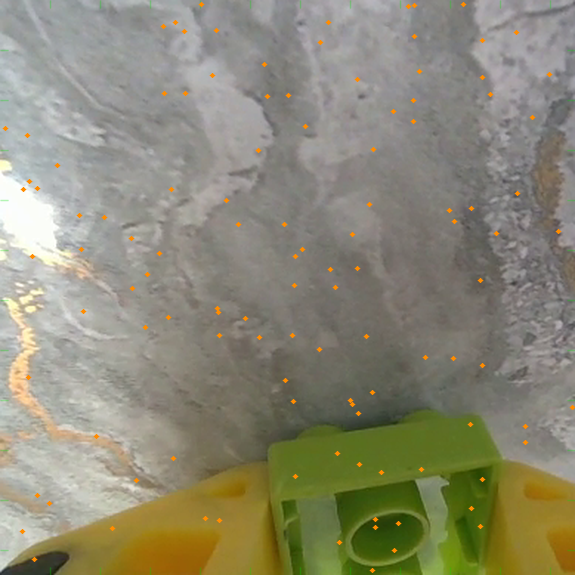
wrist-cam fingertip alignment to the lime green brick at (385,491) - right 0 centimeters, then up 1 centimeter
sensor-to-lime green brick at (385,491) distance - 8 centimeters
